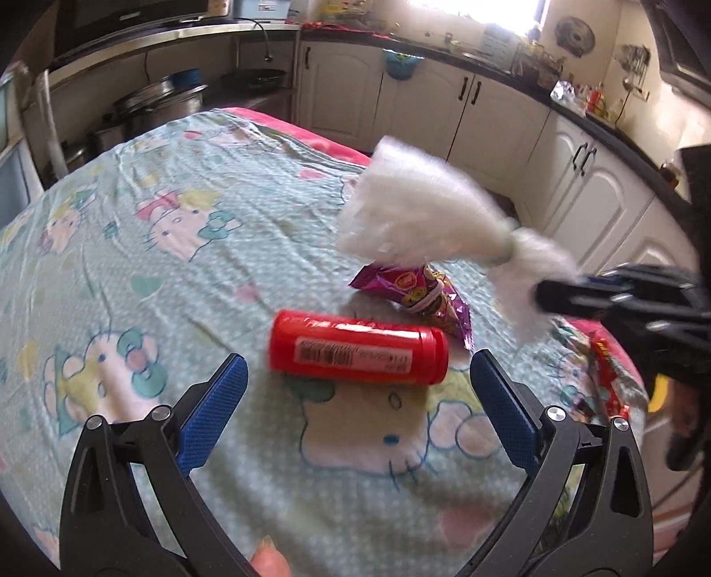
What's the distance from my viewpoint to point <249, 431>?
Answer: Depth: 11.4 centimetres.
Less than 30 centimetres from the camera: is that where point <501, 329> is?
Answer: Yes.
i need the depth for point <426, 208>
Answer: Looks like 9.5 centimetres.
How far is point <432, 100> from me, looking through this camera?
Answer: That's 104.4 centimetres.
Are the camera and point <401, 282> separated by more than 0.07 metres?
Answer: Yes.
